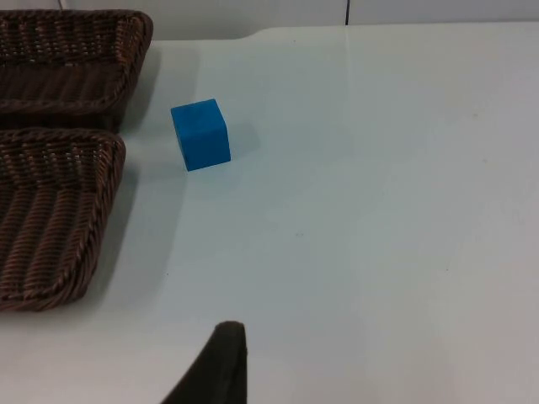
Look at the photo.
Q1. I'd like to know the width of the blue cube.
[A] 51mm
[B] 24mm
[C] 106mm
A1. [A]

